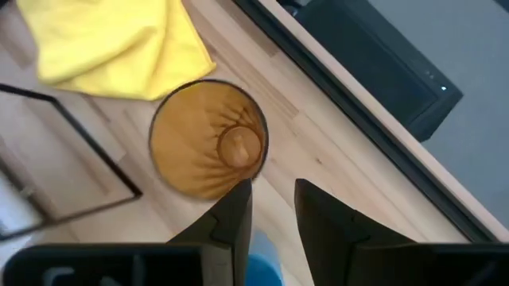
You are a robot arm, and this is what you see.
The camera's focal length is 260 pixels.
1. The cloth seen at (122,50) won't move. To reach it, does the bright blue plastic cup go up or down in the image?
Up.
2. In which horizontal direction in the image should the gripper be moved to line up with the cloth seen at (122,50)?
Left.
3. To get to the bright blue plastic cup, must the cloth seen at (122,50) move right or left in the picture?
Right.
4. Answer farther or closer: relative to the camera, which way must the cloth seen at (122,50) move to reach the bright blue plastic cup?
Closer.
